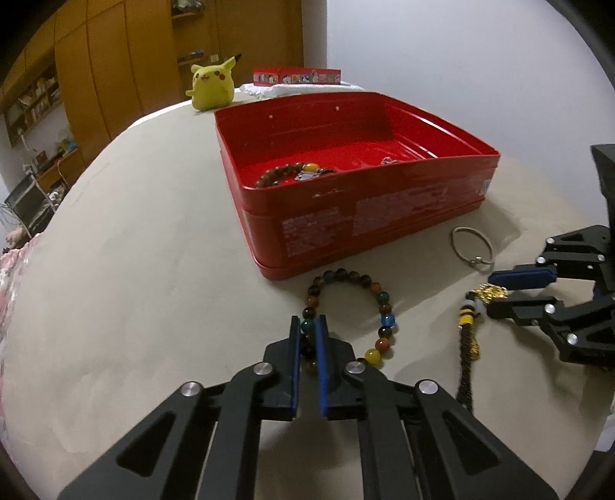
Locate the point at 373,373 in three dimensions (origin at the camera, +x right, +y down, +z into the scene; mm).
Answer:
(23, 39, 74)

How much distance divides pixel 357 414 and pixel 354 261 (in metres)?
0.108

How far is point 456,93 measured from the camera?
0.773m

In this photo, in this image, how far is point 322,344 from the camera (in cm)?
9.4

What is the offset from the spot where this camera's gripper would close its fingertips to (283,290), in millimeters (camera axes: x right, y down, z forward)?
(-15, -16, 16)

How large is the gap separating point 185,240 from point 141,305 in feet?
0.217

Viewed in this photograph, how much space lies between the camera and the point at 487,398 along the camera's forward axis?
0.089 meters

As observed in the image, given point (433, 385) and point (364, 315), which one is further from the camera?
point (364, 315)

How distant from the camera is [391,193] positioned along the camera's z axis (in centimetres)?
13.4

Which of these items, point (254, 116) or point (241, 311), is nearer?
point (241, 311)

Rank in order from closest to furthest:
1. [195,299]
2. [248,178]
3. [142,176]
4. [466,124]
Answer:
[195,299] < [248,178] < [142,176] < [466,124]

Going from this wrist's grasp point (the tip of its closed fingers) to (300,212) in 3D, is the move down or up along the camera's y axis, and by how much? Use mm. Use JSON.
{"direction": "up", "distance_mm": 59}

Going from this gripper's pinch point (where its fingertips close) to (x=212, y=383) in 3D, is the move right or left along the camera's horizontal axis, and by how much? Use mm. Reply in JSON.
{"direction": "left", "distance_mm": 51}

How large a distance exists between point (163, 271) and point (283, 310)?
0.101m

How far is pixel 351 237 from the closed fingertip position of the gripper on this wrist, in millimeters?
60

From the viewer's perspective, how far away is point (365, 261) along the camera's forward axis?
0.523ft

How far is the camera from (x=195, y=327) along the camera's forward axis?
0.424 ft

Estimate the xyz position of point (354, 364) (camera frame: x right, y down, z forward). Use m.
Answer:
(0.017, 0.038, 0.079)

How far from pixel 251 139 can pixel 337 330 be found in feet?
0.874

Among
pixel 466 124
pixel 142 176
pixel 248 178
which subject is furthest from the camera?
pixel 466 124

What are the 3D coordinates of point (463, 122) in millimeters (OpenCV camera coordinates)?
(776, -694, 834)

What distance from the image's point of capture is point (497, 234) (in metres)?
0.177

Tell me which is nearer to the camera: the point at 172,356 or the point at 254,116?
the point at 172,356

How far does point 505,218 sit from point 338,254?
0.210m

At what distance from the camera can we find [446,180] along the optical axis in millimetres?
147

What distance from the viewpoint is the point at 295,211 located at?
0.116m

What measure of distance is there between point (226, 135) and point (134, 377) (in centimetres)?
27.7
